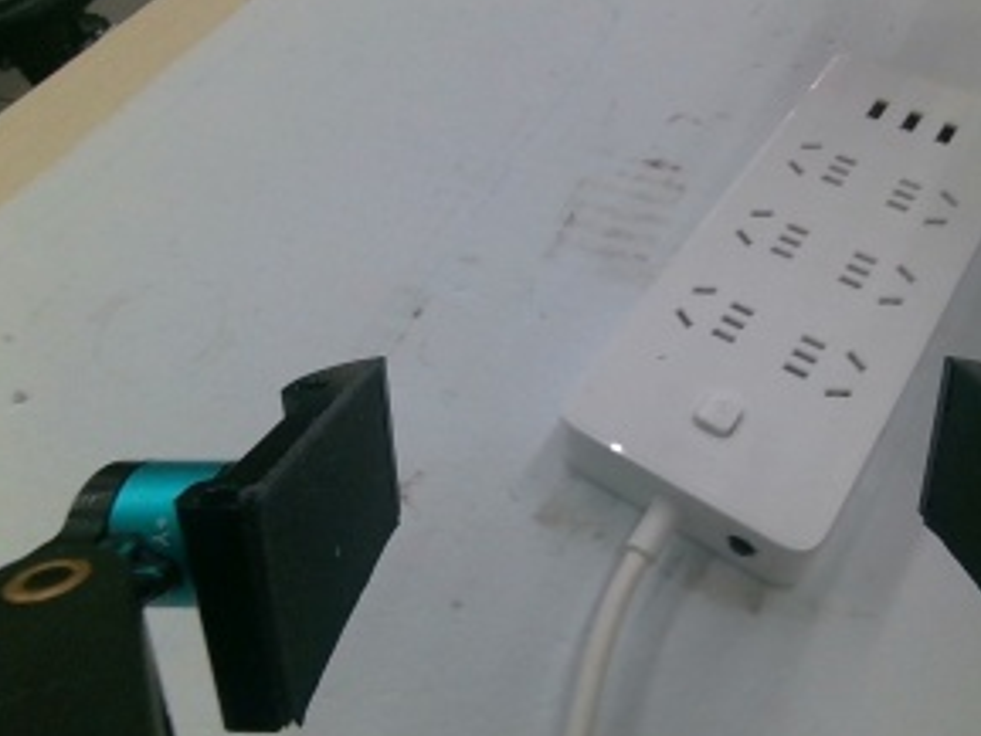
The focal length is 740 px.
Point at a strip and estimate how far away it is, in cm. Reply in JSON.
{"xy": [806, 306], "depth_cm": 24.2}
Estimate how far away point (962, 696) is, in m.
0.205
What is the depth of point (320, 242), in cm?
30.7
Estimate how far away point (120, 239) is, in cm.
31.4
